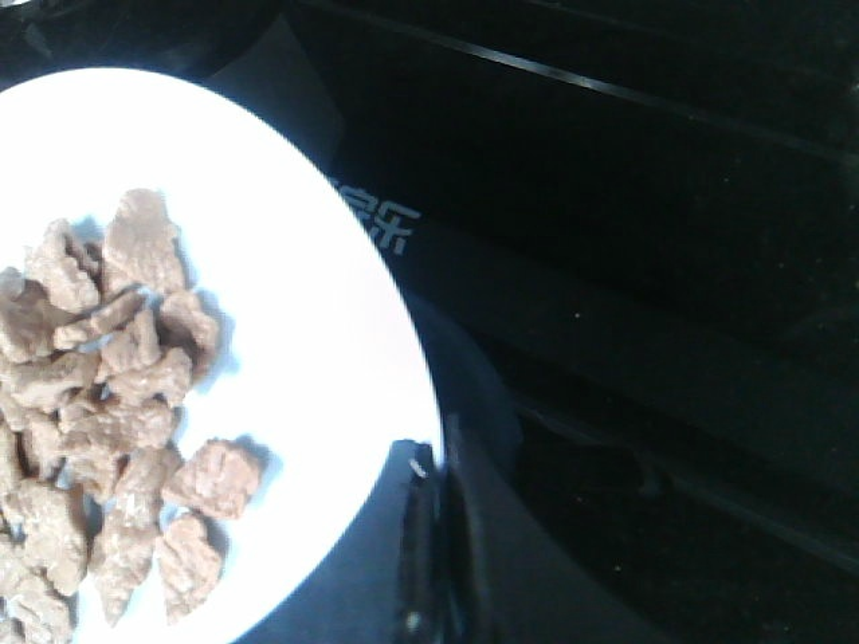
### Which side, left or right, should the arm veer to deliberately nudge the meat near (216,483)?
Options: right | left
left

### Which vertical edge of the picture, right or left, is nearest to the meat?
Options: right | left
left

